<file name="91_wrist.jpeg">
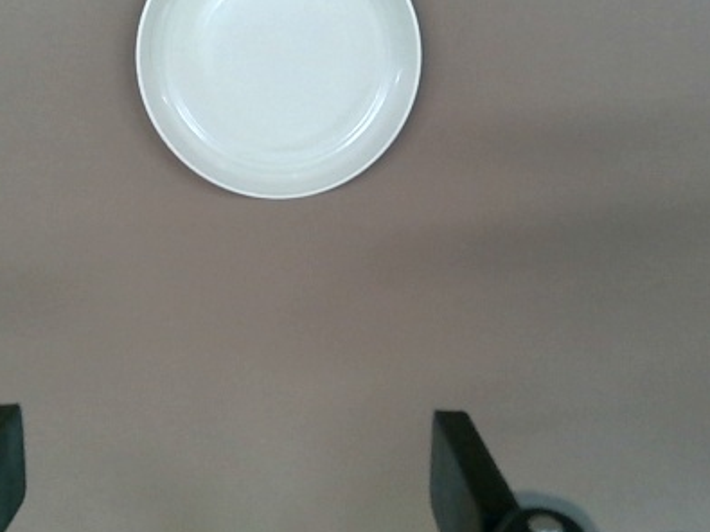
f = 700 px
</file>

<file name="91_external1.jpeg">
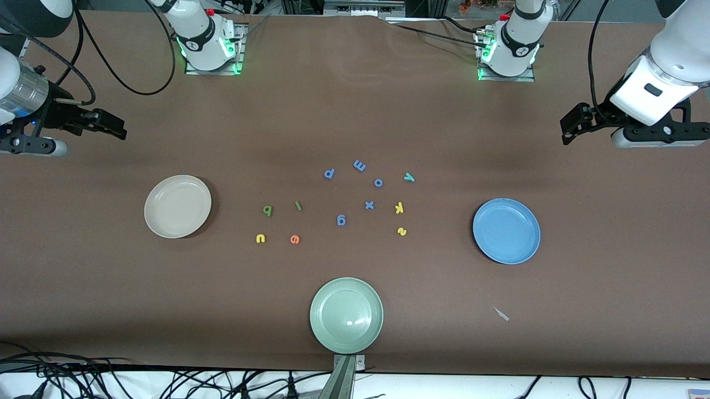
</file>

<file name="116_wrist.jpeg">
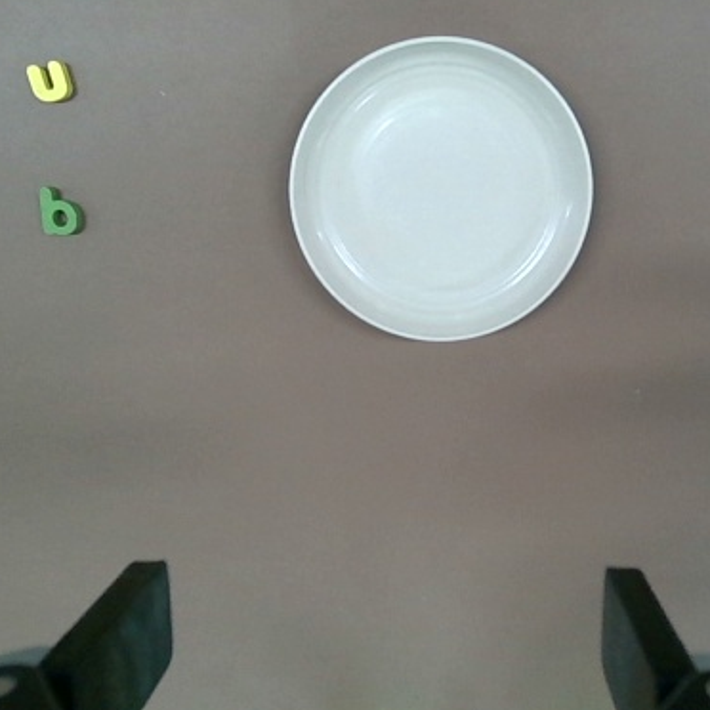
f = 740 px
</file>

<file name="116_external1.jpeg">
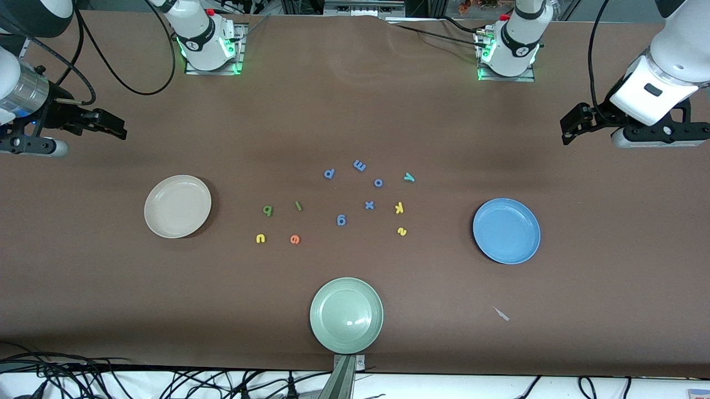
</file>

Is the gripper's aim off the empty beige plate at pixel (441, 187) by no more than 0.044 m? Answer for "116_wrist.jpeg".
No
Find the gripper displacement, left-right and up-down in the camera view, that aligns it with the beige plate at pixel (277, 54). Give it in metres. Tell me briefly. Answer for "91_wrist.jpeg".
That's 0.013 m right and 0.104 m up.
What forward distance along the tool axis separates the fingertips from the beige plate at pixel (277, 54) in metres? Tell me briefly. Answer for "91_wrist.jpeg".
0.355 m in the pointing direction.
